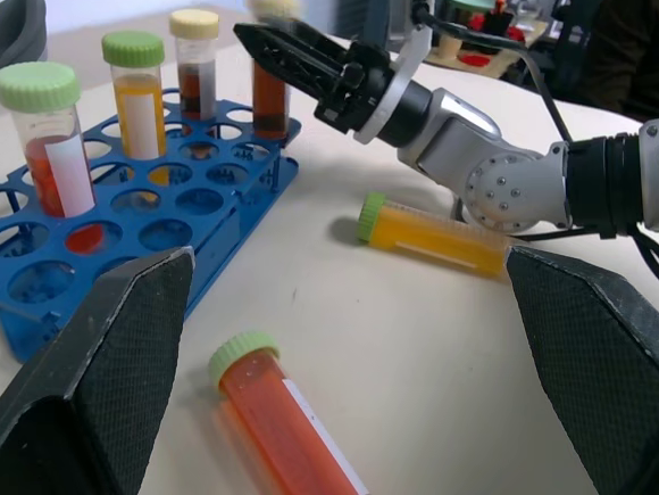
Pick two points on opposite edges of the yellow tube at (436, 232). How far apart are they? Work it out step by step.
True size ≈ 2.8 cm
Edges: (428, 256), (441, 218)
Size in the image = sqrt((441 - 428)^2 + (256 - 218)^2) = 40 px
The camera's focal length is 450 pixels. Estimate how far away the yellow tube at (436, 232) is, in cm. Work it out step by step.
Depth = focal length * true size / size in the image = 450 * 2.8 / 40 = 31.5 cm
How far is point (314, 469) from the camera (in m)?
0.169
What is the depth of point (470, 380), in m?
0.228
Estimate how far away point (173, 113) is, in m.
0.350
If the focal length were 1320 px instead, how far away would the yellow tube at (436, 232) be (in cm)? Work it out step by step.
Depth = focal length * true size / size in the image = 1320 * 2.8 / 40 = 92.4 cm
